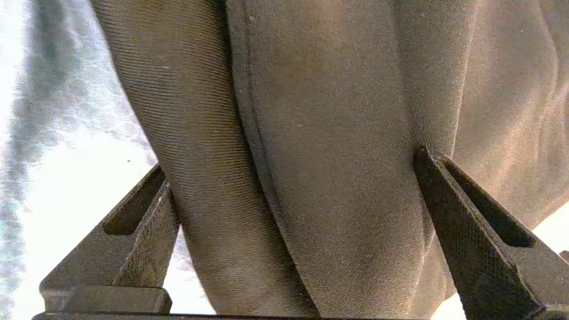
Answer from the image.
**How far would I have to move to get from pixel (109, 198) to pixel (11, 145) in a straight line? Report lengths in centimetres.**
about 3.6 centimeters

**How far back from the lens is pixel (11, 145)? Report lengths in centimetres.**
about 9.9 centimeters

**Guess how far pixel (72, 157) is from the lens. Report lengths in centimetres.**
about 10.9 centimeters

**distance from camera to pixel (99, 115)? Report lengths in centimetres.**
about 11.1 centimeters

